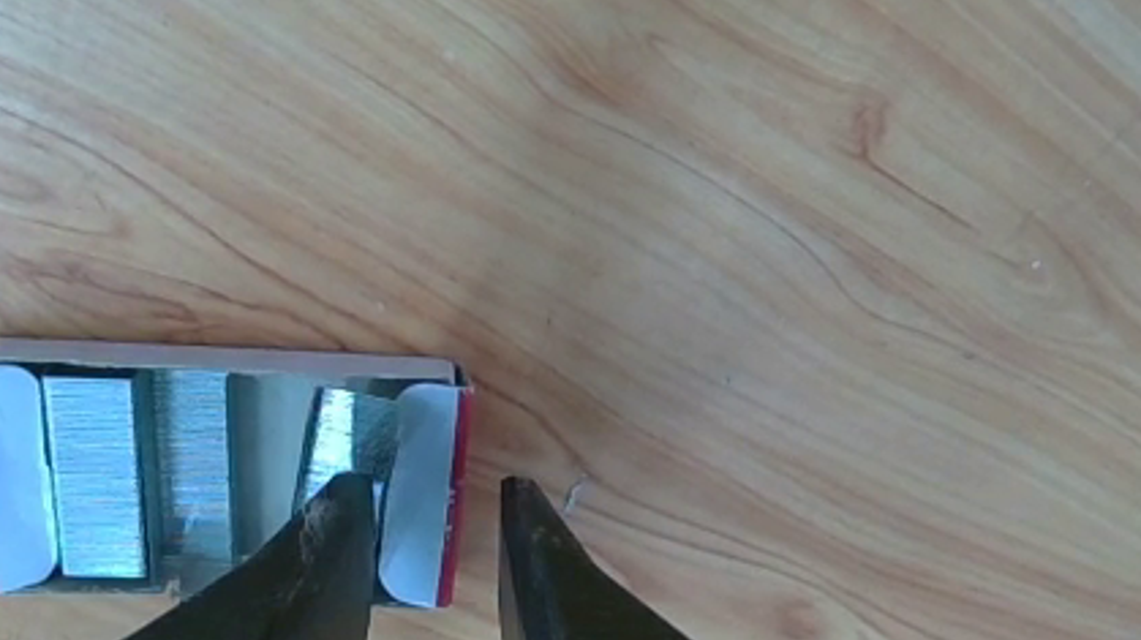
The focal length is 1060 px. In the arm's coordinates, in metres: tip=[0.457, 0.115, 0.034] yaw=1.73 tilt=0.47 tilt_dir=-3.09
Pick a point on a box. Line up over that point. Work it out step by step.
Box: pixel (126, 464)
Spot straight below the gripper: (433, 498)
Error right in the picture ~ -0.042 m
Error up in the picture ~ 0.006 m
Picture right, in the arm's axes = (cos(yaw), sin(yaw)) = (cos(1.73), sin(1.73)) = (-0.159, 0.987)
Picture up, in the arm's axes = (-sin(yaw), cos(yaw)) = (-0.987, -0.159)
Move = error right * picture right + error up * picture up = -0.042 * (-0.159, 0.987) + 0.006 * (-0.987, -0.159) = (0.001, -0.042) m
Target = tip + move = (0.457, 0.115) + (0.001, -0.042) = (0.458, 0.073) m
Distance to move = sqrt(0.001**2 + (-0.042)**2) = 0.042 m
Lined up before moving (within 0.02 m)? 0.042 >= 0.02, so no
